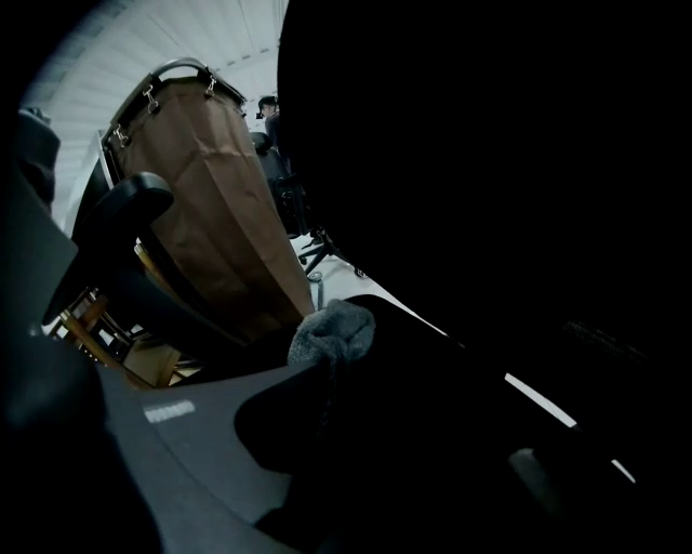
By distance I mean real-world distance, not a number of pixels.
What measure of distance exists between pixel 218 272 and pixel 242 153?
0.372m

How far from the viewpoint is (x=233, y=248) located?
1.270ft

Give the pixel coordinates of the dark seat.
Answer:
(433, 433)

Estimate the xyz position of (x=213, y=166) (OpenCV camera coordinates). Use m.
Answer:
(-0.302, -0.254, 0.263)

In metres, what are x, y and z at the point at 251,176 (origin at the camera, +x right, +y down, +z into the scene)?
(-0.304, -0.322, 0.425)

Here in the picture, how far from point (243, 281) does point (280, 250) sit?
0.164 meters

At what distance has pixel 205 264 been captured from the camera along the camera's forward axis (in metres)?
0.378

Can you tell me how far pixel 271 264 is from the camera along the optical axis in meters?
0.460

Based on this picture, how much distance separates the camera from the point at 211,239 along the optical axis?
14.37 inches

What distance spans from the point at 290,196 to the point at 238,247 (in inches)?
22.85

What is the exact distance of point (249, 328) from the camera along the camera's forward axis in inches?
20.68

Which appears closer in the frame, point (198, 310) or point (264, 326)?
point (198, 310)

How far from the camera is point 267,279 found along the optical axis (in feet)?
1.509

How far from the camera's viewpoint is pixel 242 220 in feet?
1.185

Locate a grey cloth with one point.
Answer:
(333, 331)

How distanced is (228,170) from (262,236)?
0.203 m

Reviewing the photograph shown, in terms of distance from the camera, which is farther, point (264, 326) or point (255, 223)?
point (264, 326)

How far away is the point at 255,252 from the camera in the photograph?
40.1 centimetres
